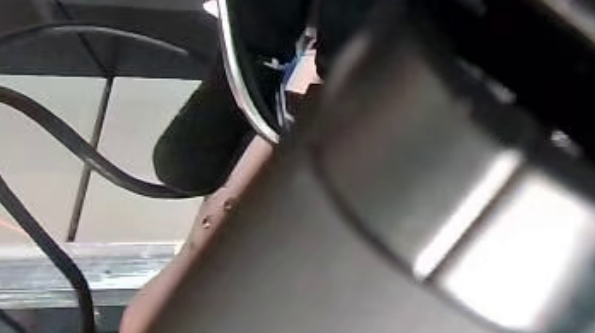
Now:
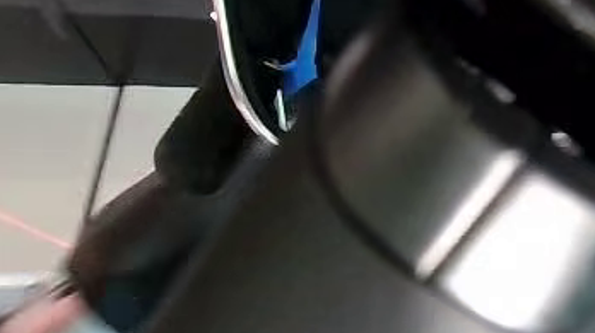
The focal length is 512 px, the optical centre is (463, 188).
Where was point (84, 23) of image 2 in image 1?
[76, 13]
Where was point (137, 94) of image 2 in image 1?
[127, 86]
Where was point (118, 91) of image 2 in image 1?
[108, 82]
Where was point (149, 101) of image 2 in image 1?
[139, 93]
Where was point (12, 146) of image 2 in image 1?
[3, 134]
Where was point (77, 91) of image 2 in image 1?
[66, 82]
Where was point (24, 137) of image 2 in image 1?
[15, 126]
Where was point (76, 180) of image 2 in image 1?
[68, 168]
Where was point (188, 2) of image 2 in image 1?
out of view
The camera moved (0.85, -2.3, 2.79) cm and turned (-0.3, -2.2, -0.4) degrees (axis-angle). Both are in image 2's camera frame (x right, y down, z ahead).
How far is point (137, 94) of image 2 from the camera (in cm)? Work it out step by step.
Match in image 1: (127, 86)
Lens distortion: small
Without the rotation = (127, 86) rotated by (0.3, 2.2, 0.4) degrees = (155, 83)
Shift in x = 155 - 137 = 18 px
Pixels from centre = 155 - 463 = -308 px
Depth = (focal length * move right - pixels from centre * move ahead) / shift = (512 * 0.85 - (-308) * 2.79) / 18 = (435.2 - (-859.32)) / 18 = 1294.52 / 18 = 71.9 cm
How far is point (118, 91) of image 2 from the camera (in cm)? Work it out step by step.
Match in image 1: (108, 82)
Lens distortion: small
Without the rotation = (108, 82) rotated by (0.3, 2.2, 0.4) degrees = (137, 80)
Shift in x = 137 - 118 = 19 px
Pixels from centre = 137 - 463 = -326 px
Depth = (focal length * move right - pixels from centre * move ahead) / shift = (512 * 0.85 - (-326) * 2.79) / 19 = (435.2 - (-909.54)) / 19 = 1344.74 / 19 = 70.8 cm
